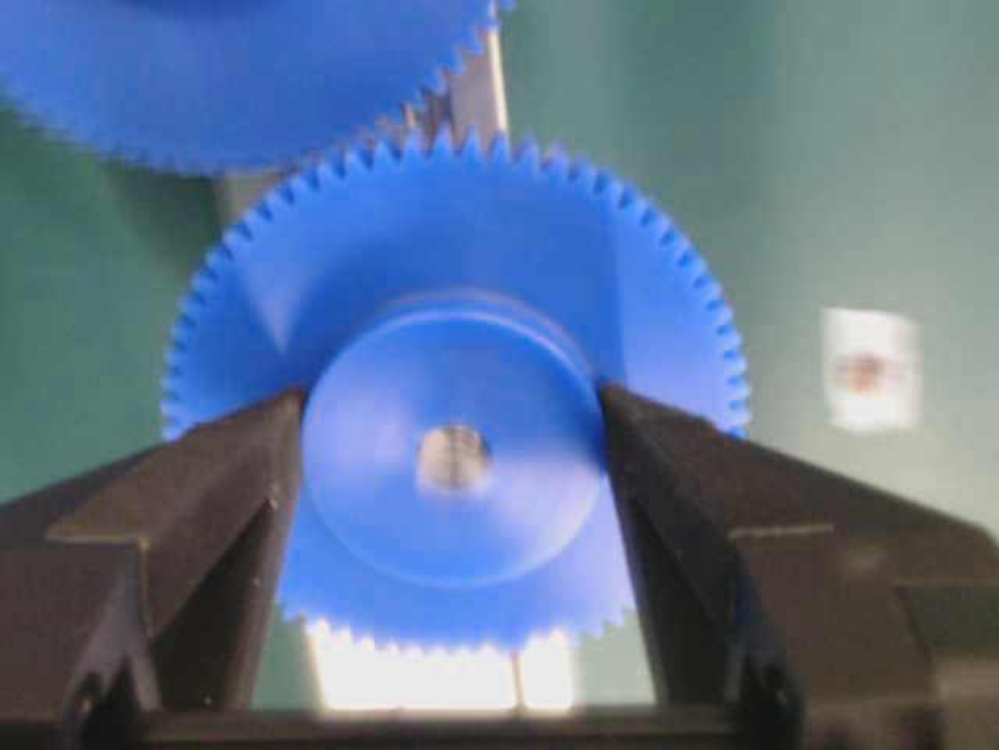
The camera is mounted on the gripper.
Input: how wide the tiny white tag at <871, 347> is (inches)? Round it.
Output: 1 inch or so.
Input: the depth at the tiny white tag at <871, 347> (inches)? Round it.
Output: Maybe 9 inches.
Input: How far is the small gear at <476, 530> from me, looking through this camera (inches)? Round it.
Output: The depth is 6 inches.
